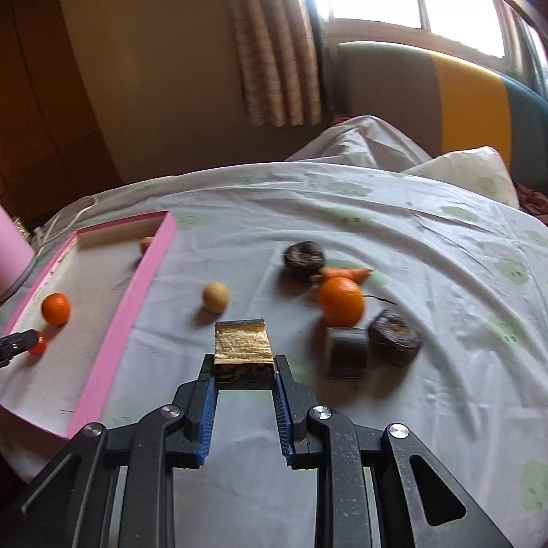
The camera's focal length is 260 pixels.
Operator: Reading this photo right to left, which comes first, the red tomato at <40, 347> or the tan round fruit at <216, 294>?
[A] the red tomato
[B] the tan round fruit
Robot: [B] the tan round fruit
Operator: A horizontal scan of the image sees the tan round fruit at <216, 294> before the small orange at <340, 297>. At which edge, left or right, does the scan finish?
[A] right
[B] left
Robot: [A] right
